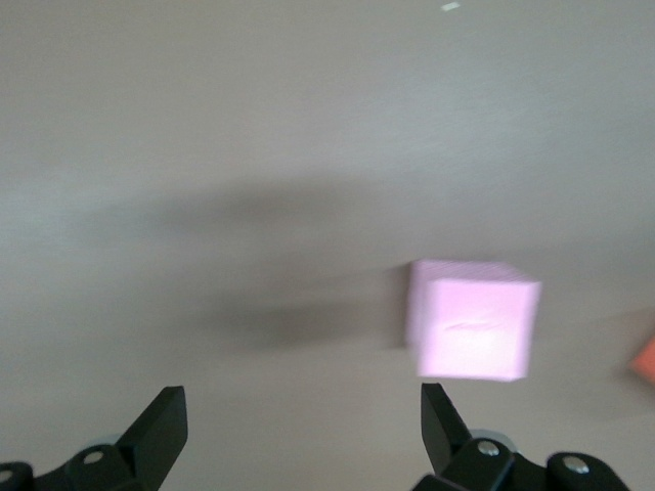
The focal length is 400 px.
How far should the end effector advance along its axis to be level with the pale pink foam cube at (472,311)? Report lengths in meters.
About 0.076 meters along the axis.

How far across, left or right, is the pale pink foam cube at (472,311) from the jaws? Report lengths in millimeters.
Approximately 97 millimeters right.

